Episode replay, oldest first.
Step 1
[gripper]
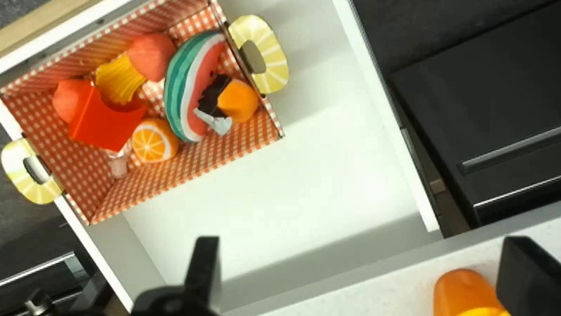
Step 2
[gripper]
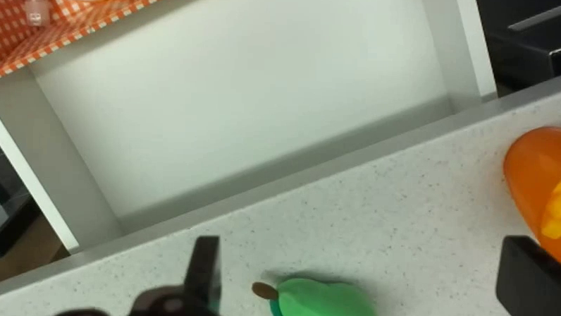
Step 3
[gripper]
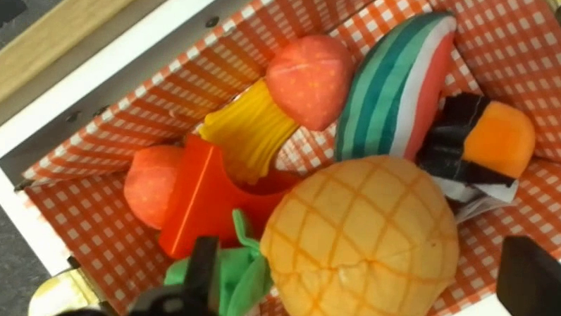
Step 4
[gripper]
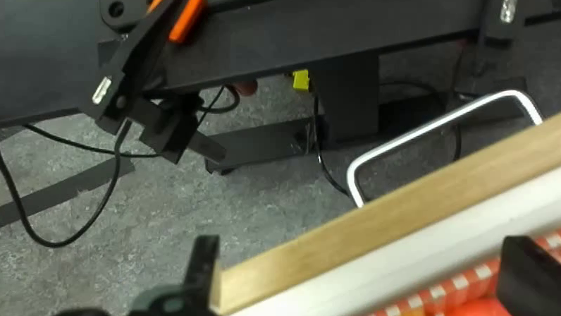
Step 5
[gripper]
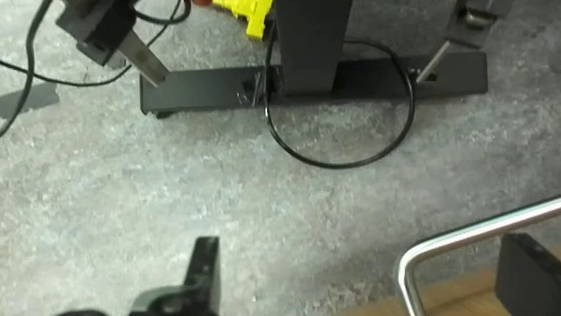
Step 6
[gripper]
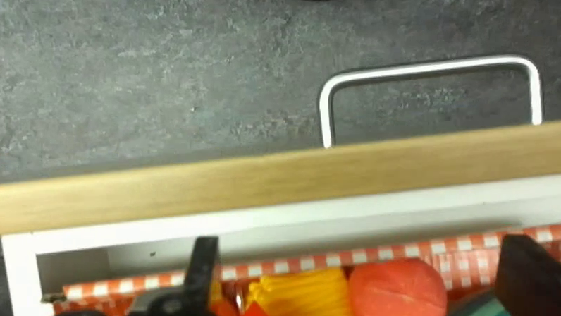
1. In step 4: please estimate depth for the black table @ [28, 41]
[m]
0.368
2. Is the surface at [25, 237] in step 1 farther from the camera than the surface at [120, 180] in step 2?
yes
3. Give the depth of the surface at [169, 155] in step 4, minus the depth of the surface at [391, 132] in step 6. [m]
-0.614
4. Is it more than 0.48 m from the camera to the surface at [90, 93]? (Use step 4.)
no
